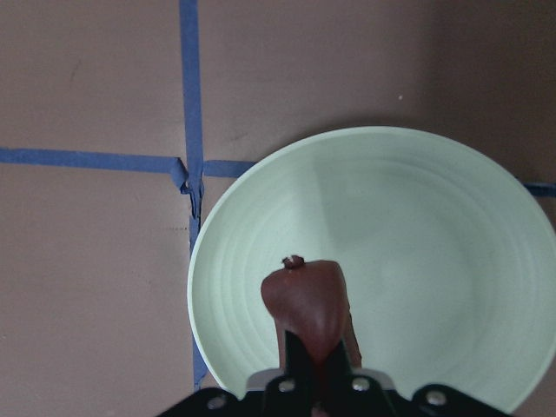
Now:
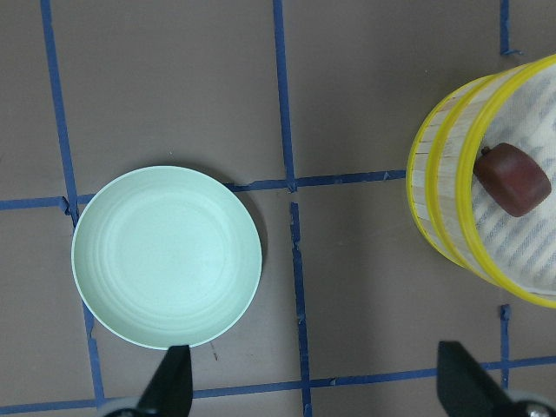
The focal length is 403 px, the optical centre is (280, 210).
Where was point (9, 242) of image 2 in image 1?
[86, 224]
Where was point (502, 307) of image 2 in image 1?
out of view
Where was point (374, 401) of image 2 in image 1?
out of view
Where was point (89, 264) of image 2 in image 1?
[213, 287]
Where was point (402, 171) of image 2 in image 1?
out of view
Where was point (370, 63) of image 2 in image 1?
out of view
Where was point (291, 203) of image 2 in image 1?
out of view
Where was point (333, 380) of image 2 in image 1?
out of view
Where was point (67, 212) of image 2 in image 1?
[183, 188]
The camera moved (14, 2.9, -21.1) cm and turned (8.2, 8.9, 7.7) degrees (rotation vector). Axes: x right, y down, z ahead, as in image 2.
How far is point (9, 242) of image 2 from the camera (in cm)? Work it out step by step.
In image 1: (86, 224)
Lens distortion: small
With the camera's turn undone = (86, 224) rotated by (-8.2, -8.9, -7.7) degrees = (5, 320)
Disparity in y = 320 − 242 = 78 px
Pixels from centre = 320 − 210 = 110 px
Depth = (focal length × move down − pixels from centre × move ahead) ÷ disparity = (403 × 2.9 − 110 × (-21.1)) ÷ 78 = (1168.7 − (-2321)) ÷ 78 = 3489.7 ÷ 78 = 44.7 cm
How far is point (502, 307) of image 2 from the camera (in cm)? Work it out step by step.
In image 1: out of view, so can't triangulate
Estimated depth ≈ 48.2 cm
